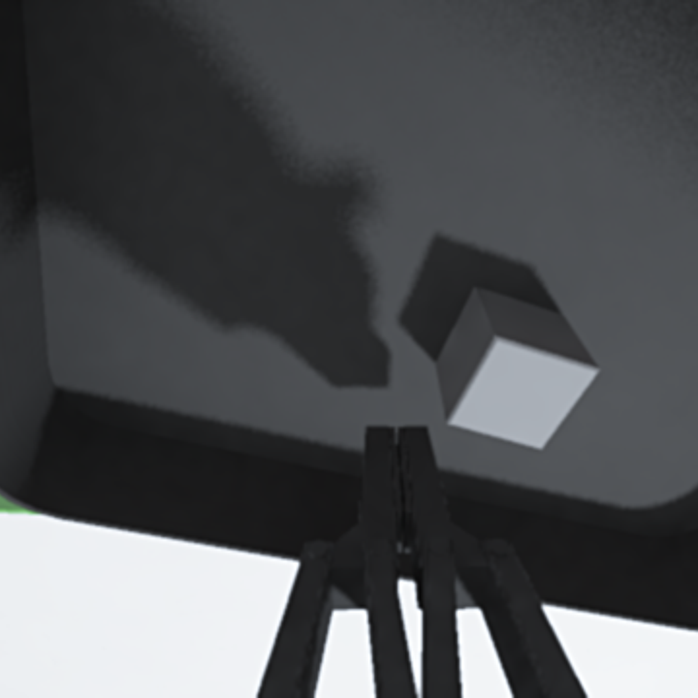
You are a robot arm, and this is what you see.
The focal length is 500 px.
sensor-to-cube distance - 15 cm
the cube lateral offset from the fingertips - 3 cm right
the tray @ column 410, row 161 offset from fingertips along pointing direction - 2 cm
